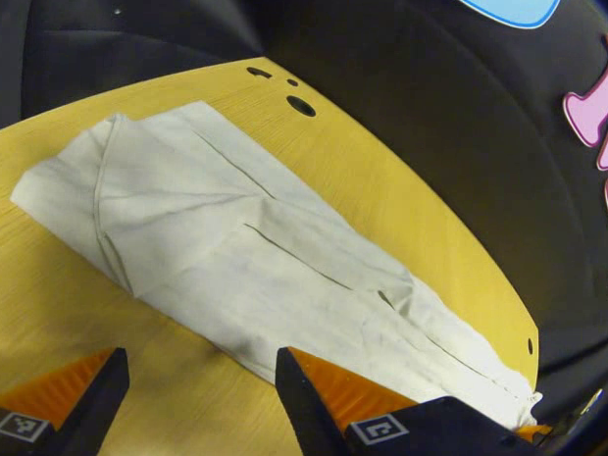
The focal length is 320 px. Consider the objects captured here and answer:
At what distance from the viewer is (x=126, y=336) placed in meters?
0.137

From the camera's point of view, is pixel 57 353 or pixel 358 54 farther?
pixel 358 54

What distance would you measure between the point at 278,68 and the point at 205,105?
0.342 m

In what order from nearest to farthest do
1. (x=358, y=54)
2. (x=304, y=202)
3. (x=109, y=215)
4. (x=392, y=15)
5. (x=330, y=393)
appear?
1. (x=330, y=393)
2. (x=109, y=215)
3. (x=304, y=202)
4. (x=392, y=15)
5. (x=358, y=54)

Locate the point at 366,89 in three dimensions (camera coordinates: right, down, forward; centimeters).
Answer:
(13.8, -29.2, 54.7)

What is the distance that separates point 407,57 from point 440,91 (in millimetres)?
88

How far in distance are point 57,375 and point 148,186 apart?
155 millimetres

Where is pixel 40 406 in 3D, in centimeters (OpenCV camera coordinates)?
(-7.7, 7.0, 5.9)

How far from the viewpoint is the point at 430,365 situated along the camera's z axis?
270mm

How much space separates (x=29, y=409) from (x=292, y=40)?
662 millimetres

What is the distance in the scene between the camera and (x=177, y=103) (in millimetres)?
285

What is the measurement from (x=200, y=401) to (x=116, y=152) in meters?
0.202

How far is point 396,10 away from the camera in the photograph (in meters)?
0.379

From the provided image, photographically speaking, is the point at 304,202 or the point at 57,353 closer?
the point at 57,353

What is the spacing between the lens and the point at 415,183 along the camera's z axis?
0.594 metres

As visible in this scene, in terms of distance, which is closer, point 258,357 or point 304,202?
point 258,357

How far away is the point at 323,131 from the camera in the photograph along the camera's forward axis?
0.463 metres

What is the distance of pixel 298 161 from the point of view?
355mm

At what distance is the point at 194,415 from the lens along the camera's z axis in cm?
13.4

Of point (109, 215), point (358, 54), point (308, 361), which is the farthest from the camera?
point (358, 54)

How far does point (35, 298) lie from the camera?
11.3 centimetres

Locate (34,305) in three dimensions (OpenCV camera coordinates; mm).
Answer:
(-132, 49, 111)

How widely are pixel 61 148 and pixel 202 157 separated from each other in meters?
0.119
